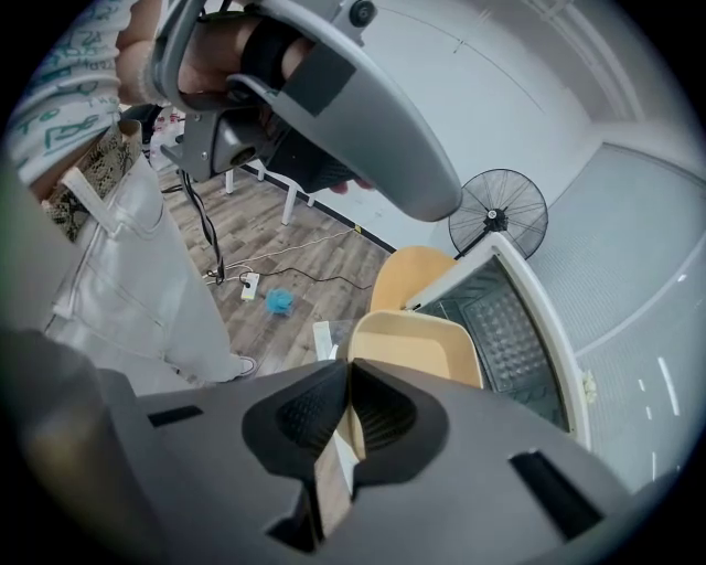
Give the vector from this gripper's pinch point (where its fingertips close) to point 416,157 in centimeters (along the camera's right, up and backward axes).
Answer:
(2.9, 9.7, 5.7)

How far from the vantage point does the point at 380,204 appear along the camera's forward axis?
5.284ft

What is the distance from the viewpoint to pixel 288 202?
50.50 inches

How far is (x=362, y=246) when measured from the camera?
1.762 m

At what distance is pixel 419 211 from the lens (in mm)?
65

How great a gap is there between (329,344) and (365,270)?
1.299 metres

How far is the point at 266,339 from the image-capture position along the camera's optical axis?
856 mm

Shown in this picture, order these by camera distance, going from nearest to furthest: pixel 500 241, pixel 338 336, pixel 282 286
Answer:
pixel 500 241 < pixel 338 336 < pixel 282 286

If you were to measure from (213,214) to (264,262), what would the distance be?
0.742m

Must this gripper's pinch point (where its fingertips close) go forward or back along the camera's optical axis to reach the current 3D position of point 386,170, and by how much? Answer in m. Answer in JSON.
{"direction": "back", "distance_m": 0.053}

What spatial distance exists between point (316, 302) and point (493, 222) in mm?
1429

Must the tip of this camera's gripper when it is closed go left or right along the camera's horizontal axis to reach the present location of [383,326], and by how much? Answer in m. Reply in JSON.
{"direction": "right", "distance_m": 0.034}

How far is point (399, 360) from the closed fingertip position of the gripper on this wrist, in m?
0.078

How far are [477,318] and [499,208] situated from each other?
1204mm

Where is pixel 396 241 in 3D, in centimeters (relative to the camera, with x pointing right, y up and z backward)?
(47.7, 43.3, -180.0)

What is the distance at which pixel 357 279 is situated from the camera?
1.448 metres

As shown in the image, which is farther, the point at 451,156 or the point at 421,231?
the point at 421,231

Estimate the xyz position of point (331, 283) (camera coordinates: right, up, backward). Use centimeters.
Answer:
(-17.7, -2.5, -130.4)

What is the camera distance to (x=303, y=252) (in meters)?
1.365

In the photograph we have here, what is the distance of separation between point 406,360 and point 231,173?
2.020 meters

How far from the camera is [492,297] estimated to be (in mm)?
398

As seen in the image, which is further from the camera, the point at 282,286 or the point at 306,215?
the point at 306,215

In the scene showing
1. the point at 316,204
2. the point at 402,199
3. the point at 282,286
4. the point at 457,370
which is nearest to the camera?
the point at 402,199

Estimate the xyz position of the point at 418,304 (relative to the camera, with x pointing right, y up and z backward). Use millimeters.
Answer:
(143, -53, -351)

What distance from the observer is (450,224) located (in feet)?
4.663

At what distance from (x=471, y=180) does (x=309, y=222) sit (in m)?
1.582
